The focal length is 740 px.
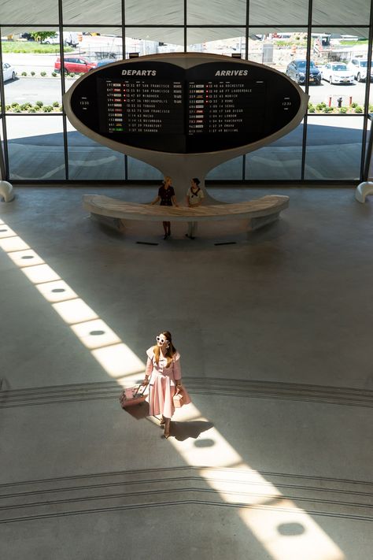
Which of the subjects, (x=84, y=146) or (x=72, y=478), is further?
(x=84, y=146)

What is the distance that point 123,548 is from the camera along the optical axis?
6098 millimetres

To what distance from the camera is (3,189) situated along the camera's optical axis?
17578mm

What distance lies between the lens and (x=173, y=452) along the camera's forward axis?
752 centimetres

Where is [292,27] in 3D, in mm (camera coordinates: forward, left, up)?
(18750, -2697, 6436)

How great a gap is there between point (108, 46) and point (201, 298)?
9.98m

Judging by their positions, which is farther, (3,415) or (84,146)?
(84,146)

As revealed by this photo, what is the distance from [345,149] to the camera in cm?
2017

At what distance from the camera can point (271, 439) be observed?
305 inches

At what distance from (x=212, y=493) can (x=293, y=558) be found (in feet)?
3.66

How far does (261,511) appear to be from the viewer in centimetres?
662

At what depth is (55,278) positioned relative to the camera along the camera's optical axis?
12.5 metres

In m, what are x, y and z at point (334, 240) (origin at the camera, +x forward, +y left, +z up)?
(14.73, -2.95, 0.79)

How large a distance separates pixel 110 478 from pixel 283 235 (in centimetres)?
889

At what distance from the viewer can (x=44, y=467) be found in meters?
7.23

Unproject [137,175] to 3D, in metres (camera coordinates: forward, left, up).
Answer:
(20.00, 1.34, 2.84)

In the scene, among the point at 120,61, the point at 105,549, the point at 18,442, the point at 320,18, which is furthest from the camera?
the point at 320,18

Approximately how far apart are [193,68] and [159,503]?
34.4ft

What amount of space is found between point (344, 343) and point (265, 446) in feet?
9.60

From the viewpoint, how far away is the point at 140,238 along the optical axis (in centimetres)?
1493

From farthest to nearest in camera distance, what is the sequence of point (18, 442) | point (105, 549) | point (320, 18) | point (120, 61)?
point (320, 18) → point (120, 61) → point (18, 442) → point (105, 549)

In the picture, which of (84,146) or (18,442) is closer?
(18,442)

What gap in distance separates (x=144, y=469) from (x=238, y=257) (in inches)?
274
